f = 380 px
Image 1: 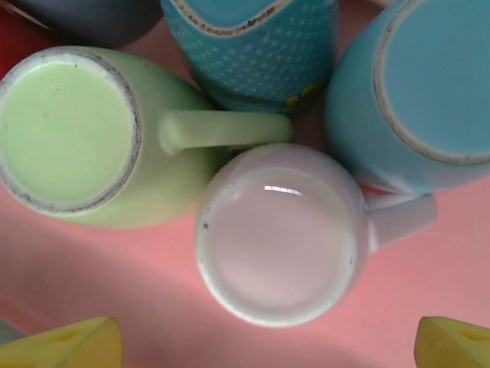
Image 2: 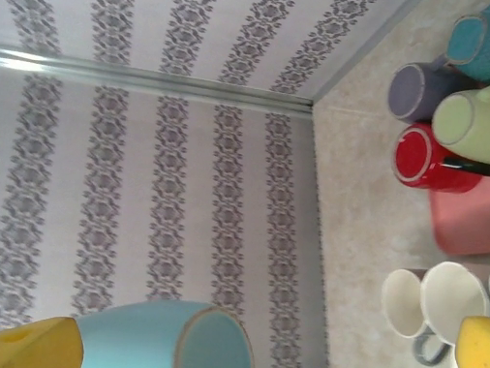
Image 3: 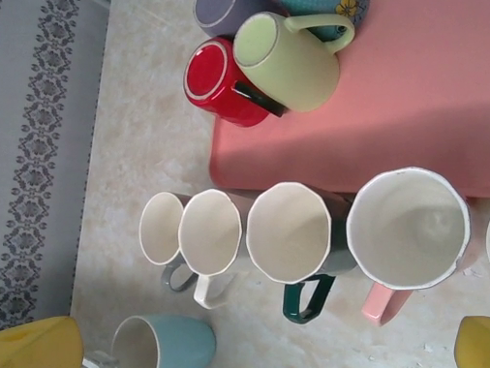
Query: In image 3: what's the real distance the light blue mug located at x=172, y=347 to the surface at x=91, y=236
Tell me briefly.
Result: About 37.7 centimetres, straight-line.
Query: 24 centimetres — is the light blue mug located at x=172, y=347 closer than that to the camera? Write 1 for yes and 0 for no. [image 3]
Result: 0
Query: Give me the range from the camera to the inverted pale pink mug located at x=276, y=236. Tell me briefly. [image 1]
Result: 12.2 centimetres, roughly.
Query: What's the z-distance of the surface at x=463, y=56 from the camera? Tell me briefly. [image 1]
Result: About 11.1 centimetres.
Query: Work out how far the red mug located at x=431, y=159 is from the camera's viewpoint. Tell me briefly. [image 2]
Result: Maybe 44.5 centimetres.
